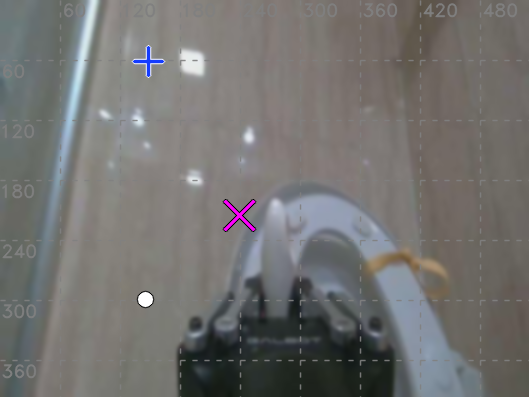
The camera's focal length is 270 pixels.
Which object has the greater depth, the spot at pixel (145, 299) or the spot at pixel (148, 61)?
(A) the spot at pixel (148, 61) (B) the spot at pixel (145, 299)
A

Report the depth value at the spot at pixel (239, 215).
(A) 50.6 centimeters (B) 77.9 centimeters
B

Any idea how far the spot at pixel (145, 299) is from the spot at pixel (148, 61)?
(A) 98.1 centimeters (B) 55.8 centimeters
B

